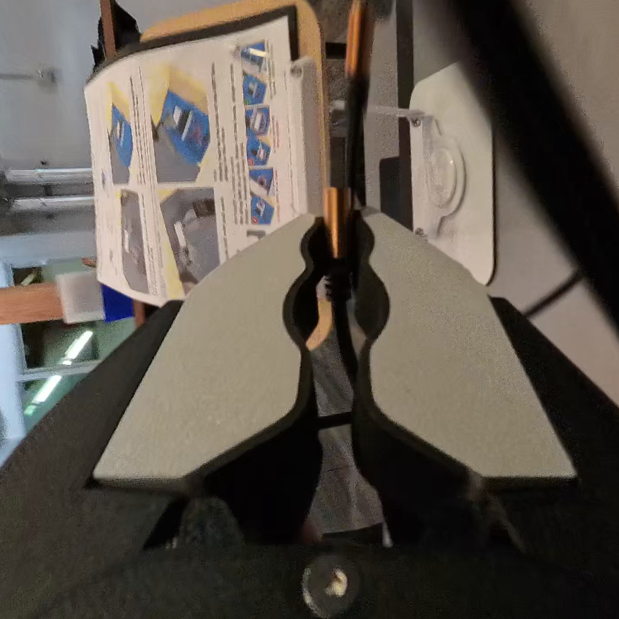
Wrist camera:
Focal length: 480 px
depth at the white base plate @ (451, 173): 0.474 m
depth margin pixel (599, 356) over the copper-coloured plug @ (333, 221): 0.224 m
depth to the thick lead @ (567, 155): 0.102 m
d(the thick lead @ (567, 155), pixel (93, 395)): 0.107 m
